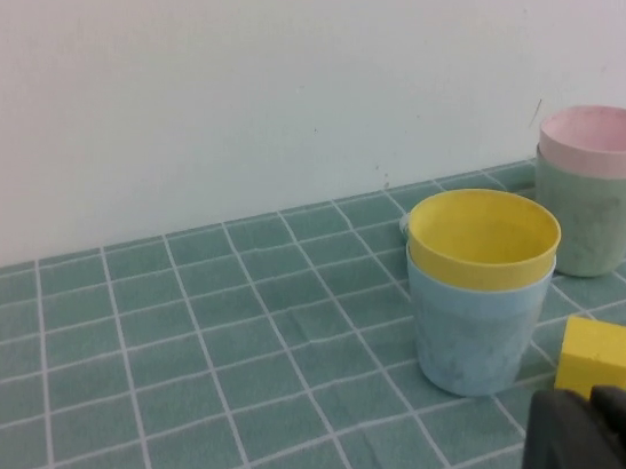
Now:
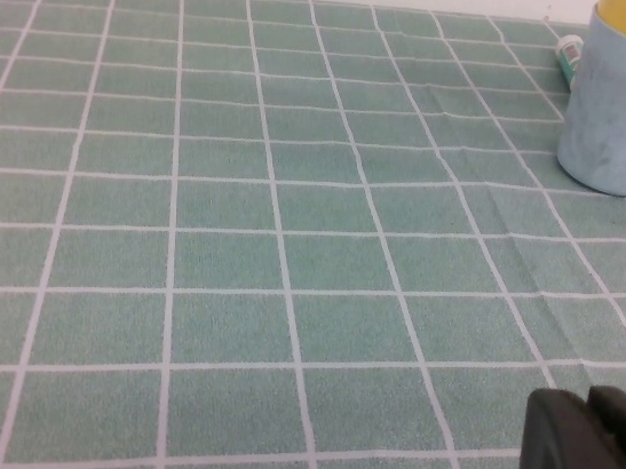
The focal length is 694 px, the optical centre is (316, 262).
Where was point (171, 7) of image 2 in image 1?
[28, 290]
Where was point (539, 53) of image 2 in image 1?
[387, 231]
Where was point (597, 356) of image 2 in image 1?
out of view
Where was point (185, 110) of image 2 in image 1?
[57, 425]
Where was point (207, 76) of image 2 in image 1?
[74, 370]
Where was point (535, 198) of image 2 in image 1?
[408, 426]
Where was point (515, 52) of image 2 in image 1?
[364, 238]
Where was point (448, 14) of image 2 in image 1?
[296, 211]
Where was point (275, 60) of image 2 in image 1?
[139, 324]
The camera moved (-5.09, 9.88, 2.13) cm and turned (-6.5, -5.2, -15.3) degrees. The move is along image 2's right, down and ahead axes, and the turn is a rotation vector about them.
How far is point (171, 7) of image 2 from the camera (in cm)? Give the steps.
Match in image 1: (28, 290)
Lens distortion: small
Corrected for the turn = (28, 290) rotated by (6.5, 5.2, 15.3) degrees = (110, 145)
Disparity in y = 145 - 7 = 138 px
Pixels from centre = 145 - 262 = -117 px
Depth = (focal length × move down - pixels from centre × move ahead) / disparity = (694 × 9.88 - (-117) × 2.13) / 138 = (6856.72 - (-249.21)) / 138 = 7105.93 / 138 = 51.5 cm
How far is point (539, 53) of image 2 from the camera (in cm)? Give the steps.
Match in image 1: (387, 231)
Lens distortion: small
Corrected for the turn = (387, 231) rotated by (6.5, 5.2, 15.3) degrees = (468, 180)
Disparity in y = 180 - 53 = 127 px
Pixels from centre = 180 - 262 = -82 px
Depth = (focal length × move down - pixels from centre × move ahead) / disparity = (694 × 9.88 - (-82) × 2.13) / 127 = (6856.72 - (-174.66)) / 127 = 7031.38 / 127 = 55.4 cm
